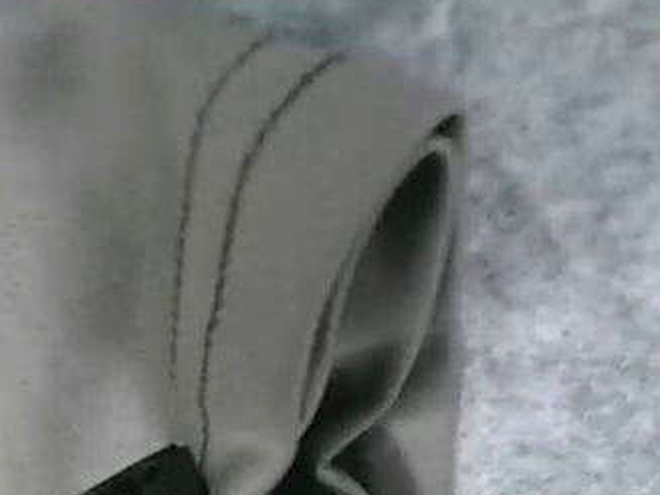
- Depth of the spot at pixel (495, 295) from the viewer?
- Depth: 12.1 centimeters.
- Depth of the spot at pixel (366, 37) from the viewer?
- Depth: 10.2 centimeters.
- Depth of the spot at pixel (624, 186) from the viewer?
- Depth: 11.4 centimeters.
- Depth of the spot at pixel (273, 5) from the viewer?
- Depth: 9.9 centimeters.
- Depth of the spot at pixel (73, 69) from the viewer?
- Depth: 9.7 centimeters.
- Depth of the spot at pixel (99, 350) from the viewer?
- Depth: 11.7 centimeters.
